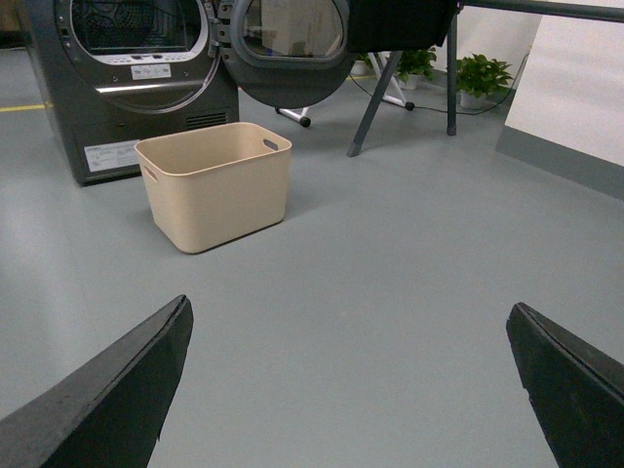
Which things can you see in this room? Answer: I can see a front-loading machine with its door open, a beige basket, some green potted plants, and a dark fabric item hanging near a metal frame.
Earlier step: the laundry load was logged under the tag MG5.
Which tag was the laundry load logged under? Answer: MG5
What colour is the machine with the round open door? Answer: The machine is dark grey.
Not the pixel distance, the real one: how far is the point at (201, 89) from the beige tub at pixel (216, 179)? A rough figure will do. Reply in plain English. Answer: About 543 millimeters, straight-line.
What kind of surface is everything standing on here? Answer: A smooth grey floor
